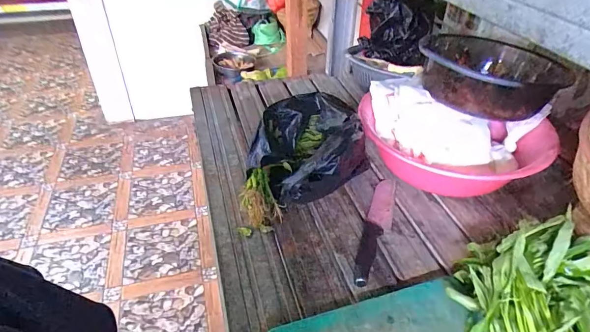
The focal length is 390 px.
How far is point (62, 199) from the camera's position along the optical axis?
1.923 m

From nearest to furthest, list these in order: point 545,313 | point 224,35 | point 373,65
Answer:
1. point 545,313
2. point 373,65
3. point 224,35

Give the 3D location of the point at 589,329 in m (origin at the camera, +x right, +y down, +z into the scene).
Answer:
(0.364, 0.202, 0.479)

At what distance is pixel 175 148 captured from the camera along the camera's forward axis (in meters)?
2.228

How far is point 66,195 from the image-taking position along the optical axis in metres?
1.931

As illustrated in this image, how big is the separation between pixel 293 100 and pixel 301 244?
0.273m

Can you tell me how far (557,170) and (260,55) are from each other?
155.5cm

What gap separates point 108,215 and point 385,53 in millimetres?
1523

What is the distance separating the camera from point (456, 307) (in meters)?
0.532

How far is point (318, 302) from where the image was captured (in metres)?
0.563

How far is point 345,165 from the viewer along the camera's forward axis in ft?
2.173

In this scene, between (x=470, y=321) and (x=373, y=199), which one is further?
(x=373, y=199)

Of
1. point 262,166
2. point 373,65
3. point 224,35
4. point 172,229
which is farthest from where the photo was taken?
point 224,35

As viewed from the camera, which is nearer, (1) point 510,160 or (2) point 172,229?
(1) point 510,160

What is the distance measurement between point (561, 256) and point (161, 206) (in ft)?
5.724

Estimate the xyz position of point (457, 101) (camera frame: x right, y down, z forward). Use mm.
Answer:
(318, -125, 758)

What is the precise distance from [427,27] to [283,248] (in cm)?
63.5

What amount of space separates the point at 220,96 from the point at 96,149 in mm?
1500

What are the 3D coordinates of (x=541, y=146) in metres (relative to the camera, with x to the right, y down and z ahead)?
(0.463, -0.036, 0.729)

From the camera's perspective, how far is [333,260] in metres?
0.620

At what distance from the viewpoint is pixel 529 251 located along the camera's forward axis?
1.688 feet

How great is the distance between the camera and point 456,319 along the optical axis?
0.521 meters

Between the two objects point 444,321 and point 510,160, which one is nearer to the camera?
point 444,321
